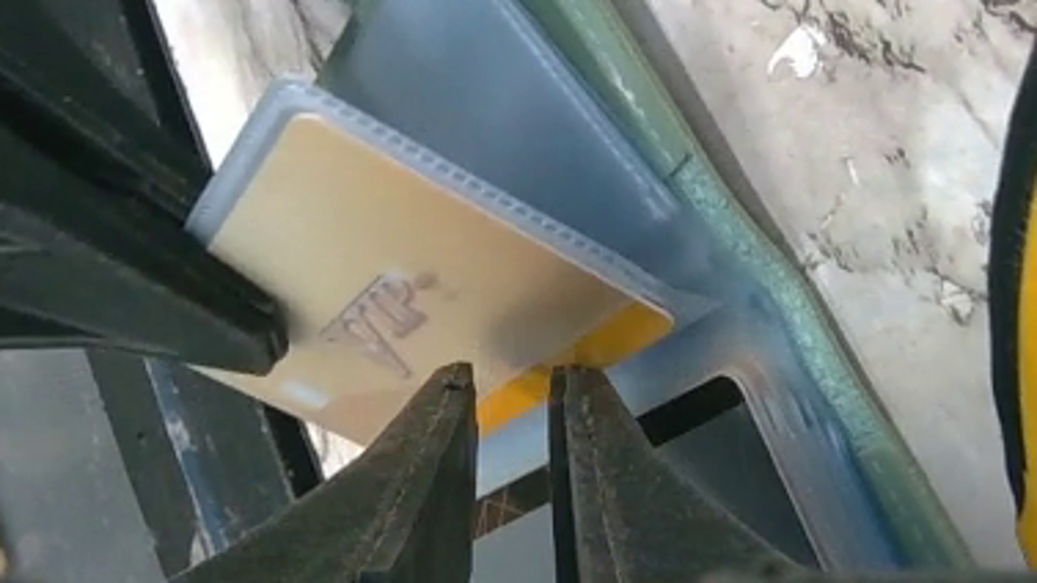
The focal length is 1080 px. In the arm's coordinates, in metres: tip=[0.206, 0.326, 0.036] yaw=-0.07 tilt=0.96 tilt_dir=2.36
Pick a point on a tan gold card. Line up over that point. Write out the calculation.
Tan gold card: at (397, 276)
Spot straight below the gripper: (643, 342)
Offset right in the image: about -0.013 m
Offset up in the image: about 0.016 m
Image right, in the arm's axes = (cos(yaw), sin(yaw)) = (cos(-0.07), sin(-0.07)) = (0.998, -0.070)
Image up, in the arm's axes = (-sin(yaw), cos(yaw)) = (0.070, 0.998)
Move = offset right * image right + offset up * image up = -0.013 * (0.998, -0.070) + 0.016 * (0.070, 0.998) = (-0.012, 0.017) m
New position = tip + move = (0.206, 0.326) + (-0.012, 0.017) = (0.194, 0.343) m
Length of the move = sqrt((-0.012)^2 + 0.017^2) = 0.021 m
Already lined up (within 0.02 m)? 0.021 >= 0.02, so no
